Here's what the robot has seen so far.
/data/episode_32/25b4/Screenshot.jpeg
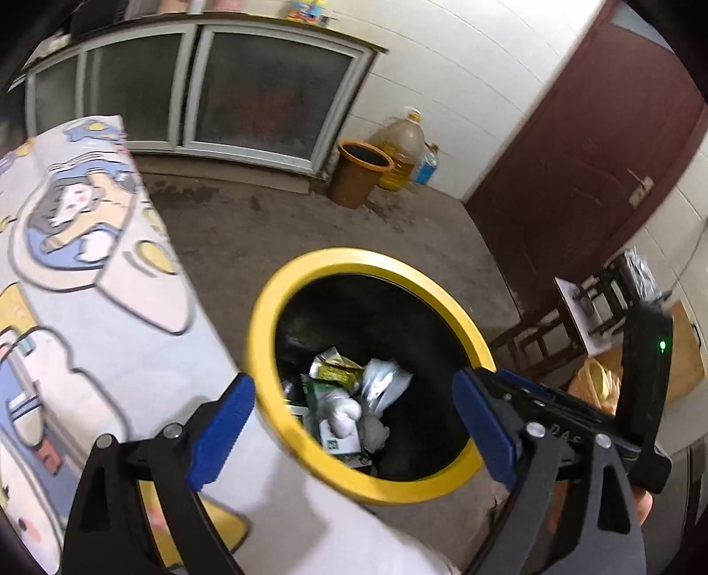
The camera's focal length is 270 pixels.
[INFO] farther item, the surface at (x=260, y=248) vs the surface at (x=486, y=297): The surface at (x=486, y=297)
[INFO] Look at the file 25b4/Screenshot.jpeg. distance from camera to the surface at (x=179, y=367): 5 inches
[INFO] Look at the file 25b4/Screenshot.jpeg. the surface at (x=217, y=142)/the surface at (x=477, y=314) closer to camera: The surface at (x=217, y=142)
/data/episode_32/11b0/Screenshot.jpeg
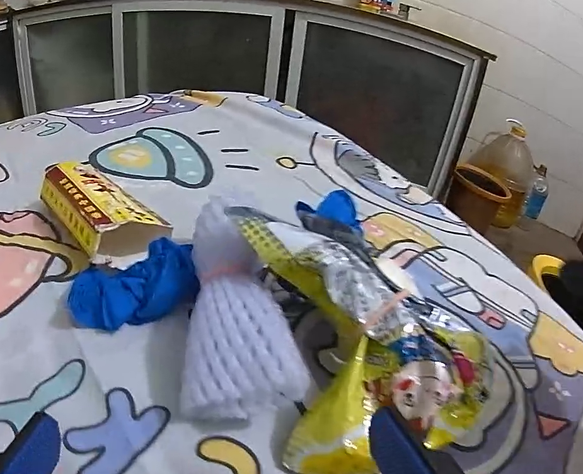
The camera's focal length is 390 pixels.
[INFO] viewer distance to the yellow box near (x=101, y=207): 9 inches
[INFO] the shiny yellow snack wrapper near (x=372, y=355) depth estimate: 7 inches
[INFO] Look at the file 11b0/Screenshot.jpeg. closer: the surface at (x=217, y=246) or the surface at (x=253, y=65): The surface at (x=217, y=246)
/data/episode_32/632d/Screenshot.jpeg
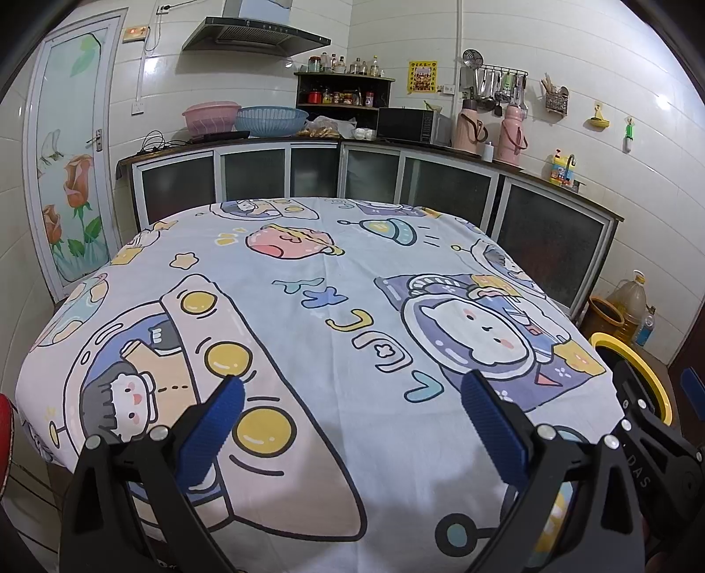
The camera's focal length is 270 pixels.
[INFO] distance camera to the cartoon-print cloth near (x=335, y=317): 12 inches
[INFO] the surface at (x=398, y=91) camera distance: 69 inches
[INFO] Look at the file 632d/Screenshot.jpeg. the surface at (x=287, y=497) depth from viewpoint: 5 inches
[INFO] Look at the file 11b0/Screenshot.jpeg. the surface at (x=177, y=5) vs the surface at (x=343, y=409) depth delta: 37 inches
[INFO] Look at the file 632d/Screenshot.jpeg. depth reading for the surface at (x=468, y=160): 47 inches
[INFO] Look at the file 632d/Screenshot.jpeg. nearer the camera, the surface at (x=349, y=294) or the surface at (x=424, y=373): The surface at (x=424, y=373)
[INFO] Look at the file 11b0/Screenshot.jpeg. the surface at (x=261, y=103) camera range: 25 inches
